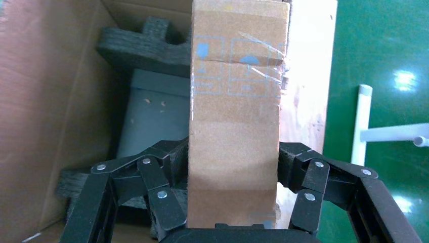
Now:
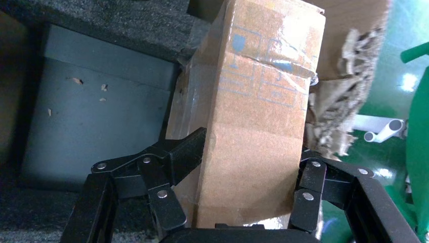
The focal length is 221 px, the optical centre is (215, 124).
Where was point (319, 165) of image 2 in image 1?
on the gripper
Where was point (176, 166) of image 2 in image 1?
on the gripper
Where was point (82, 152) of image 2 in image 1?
hidden
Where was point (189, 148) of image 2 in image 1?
moved
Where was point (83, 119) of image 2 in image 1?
[150, 125]
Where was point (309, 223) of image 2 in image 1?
on the gripper
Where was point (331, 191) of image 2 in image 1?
on the gripper
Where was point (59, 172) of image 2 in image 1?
hidden
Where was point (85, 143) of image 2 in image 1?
[151, 140]
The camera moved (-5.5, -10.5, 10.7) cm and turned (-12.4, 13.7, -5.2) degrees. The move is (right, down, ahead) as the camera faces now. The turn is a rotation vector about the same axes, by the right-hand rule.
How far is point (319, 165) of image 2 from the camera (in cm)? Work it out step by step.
Same point in image 1: it moves with the camera, so can't triangulate
Depth ≈ 10.9 cm
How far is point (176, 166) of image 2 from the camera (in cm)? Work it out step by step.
Same point in image 1: it moves with the camera, so can't triangulate
Depth ≈ 12.0 cm
